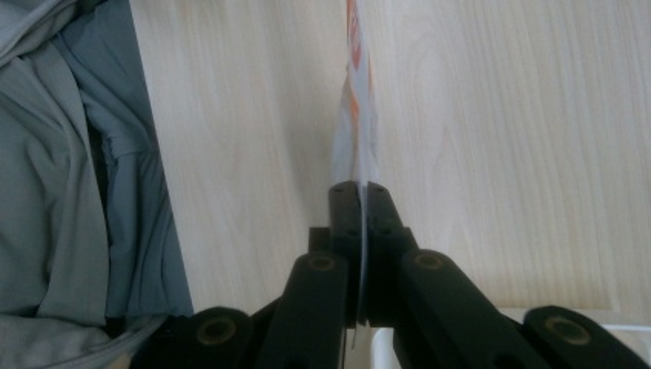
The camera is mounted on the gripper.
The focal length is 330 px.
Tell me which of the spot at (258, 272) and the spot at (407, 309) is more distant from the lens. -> the spot at (258, 272)
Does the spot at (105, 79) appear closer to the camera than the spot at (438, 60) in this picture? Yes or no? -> no
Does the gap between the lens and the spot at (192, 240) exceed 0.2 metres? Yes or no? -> yes
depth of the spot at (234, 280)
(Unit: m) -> 0.307 metres
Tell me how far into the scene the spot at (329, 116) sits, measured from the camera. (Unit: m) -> 0.294 metres
